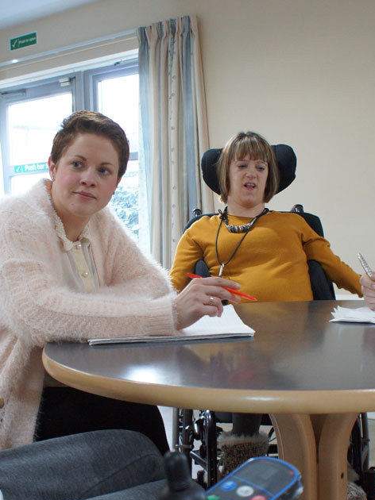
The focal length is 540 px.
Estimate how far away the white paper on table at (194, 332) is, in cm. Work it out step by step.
Opposite edges: (88, 341), (254, 330)
Physical span ≈ 32.7 cm
Span in the image = √((254 - 88)² + (341 - 330)²) = 166 px
Distance from the camera = focal length · physical span / span in the image = 540 · 32.7 / 166 = 106.4 cm
